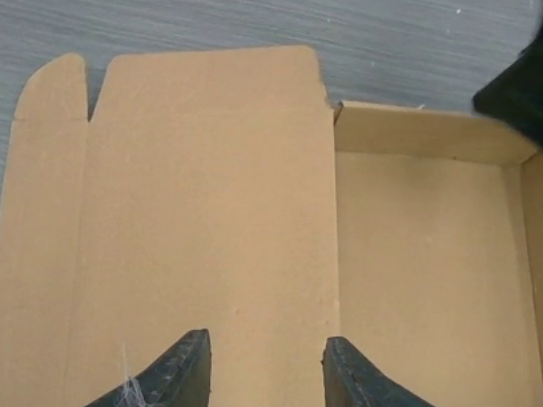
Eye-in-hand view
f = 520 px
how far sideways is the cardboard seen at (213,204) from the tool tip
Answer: Left 3.6 centimeters.
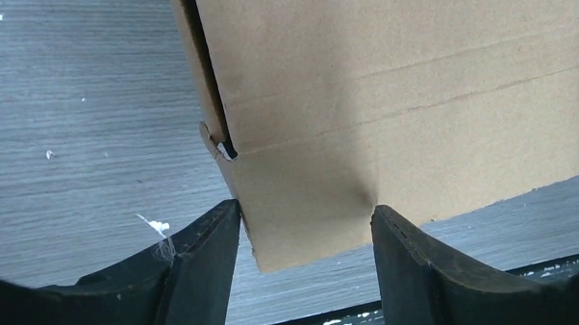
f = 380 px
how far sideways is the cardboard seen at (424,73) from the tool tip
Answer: Right 4.6 centimeters.
